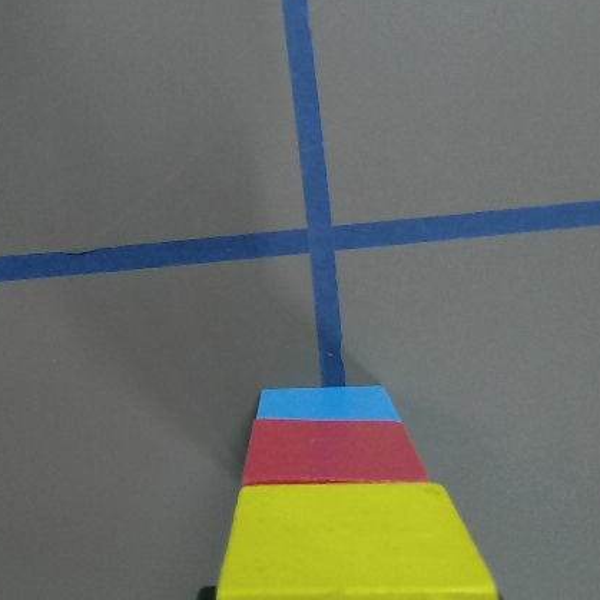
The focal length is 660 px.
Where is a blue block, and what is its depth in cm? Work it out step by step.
Location: (360, 403)
Edges: (259, 403), (391, 403)
Apparent span = 391 − 259 = 132 px
Actual span ≈ 5.0 cm
Depth = focal length × actual span / apparent span = 660 × 5.0 / 132 = 25.0 cm
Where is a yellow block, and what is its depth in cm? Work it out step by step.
Location: (337, 542)
Edges: (229, 541), (471, 541)
Apparent span = 471 − 229 = 242 px
Actual span ≈ 5.8 cm
Depth = focal length × actual span / apparent span = 660 × 5.8 / 242 = 15.8 cm
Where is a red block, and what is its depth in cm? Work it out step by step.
Location: (289, 450)
Edges: (247, 452), (413, 449)
Apparent span = √((413 − 247)² + (452 − 449)²) = 166 px
Actual span ≈ 5.3 cm
Depth = focal length × actual span / apparent span = 660 × 5.3 / 166 = 21.1 cm
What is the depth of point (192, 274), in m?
0.268
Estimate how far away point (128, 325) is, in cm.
26.9
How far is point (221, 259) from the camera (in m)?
0.267
